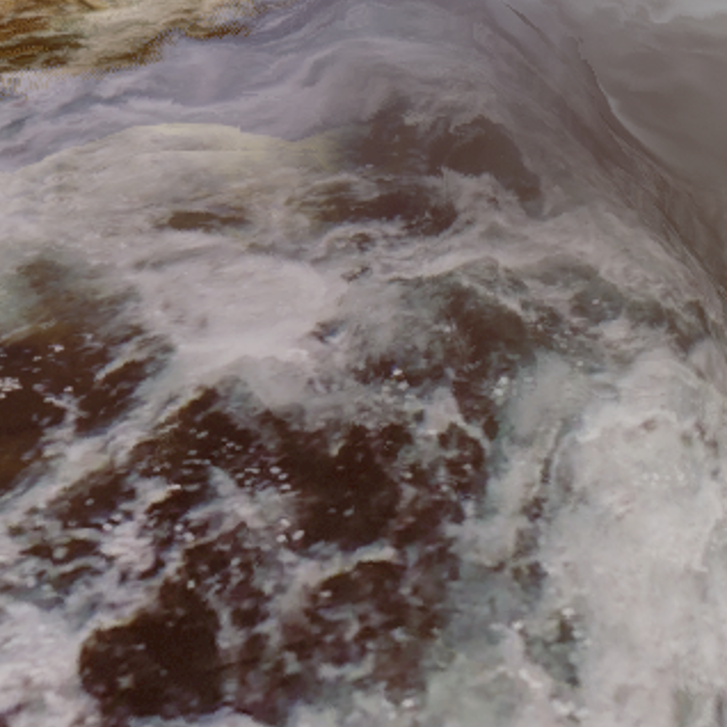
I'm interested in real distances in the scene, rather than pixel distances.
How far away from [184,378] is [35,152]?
3.12 m

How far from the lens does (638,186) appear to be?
4.52 m

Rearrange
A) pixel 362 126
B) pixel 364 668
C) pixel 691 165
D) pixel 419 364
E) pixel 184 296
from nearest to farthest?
1. pixel 364 668
2. pixel 184 296
3. pixel 419 364
4. pixel 691 165
5. pixel 362 126

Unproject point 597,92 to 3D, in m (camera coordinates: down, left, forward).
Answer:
(-2.21, -1.91, 5.58)

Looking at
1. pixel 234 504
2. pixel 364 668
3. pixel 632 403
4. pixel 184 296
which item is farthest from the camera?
pixel 184 296

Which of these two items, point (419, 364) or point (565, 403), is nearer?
point (565, 403)

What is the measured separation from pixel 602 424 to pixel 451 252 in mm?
1407

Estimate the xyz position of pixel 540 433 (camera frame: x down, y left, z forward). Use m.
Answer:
(0.26, -0.69, 2.79)

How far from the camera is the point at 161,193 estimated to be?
3.44m

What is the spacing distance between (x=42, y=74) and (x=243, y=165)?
2660 mm

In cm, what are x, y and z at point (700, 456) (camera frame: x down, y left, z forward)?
(31, -117, 247)

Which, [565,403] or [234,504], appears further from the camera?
[565,403]

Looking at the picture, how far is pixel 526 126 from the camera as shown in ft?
17.0

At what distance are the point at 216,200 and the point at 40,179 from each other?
202cm

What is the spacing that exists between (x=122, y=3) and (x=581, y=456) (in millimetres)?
5061

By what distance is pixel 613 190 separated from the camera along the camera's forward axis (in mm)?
4486

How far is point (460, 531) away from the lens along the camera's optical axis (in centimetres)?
244

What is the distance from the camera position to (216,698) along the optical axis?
86.4 inches

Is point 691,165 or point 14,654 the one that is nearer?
point 14,654

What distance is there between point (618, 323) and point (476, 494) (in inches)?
59.4

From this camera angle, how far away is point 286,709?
2101 millimetres

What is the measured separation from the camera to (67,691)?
2.26 meters

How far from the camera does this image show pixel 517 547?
2.35 metres
